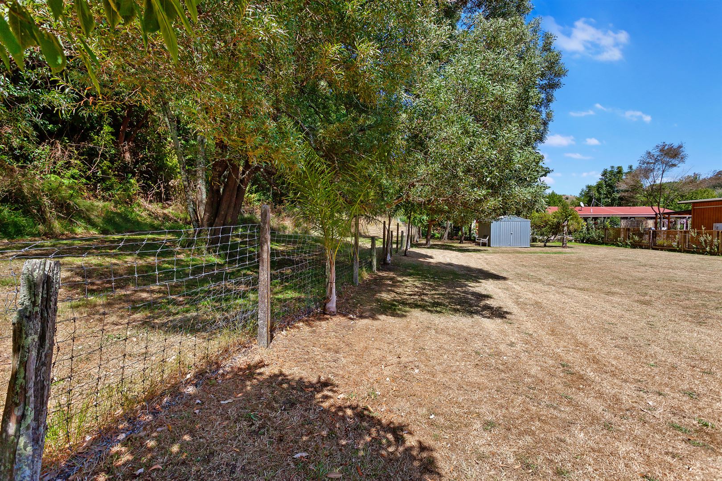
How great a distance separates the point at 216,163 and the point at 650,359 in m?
9.75

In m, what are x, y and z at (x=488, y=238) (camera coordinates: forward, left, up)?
(26.11, -9.83, 0.15)

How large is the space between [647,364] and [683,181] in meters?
42.8

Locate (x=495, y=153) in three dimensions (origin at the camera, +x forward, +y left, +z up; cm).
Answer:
(732, -292, 188)

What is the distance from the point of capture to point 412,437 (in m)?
2.71

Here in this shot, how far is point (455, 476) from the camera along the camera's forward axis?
7.65 feet

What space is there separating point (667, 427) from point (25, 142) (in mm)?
13740

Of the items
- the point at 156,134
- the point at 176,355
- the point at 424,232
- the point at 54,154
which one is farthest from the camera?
the point at 424,232

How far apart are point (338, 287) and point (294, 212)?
80.6 inches

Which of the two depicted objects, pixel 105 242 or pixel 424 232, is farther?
pixel 424 232

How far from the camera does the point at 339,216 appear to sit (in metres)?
5.55

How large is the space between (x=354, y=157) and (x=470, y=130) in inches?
102

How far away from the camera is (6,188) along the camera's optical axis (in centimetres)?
856

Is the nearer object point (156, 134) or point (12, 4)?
point (12, 4)

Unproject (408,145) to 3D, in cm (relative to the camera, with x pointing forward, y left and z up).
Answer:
(730, -103, 206)

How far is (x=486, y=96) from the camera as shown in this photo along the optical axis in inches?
293

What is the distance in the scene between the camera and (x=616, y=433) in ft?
9.39

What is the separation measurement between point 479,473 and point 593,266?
14.0 metres

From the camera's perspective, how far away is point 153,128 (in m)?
13.0

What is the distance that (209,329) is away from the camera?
4352 mm

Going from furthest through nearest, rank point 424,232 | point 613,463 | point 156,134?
1. point 424,232
2. point 156,134
3. point 613,463

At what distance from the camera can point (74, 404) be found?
2676 mm

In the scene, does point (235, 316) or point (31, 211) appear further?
point (31, 211)
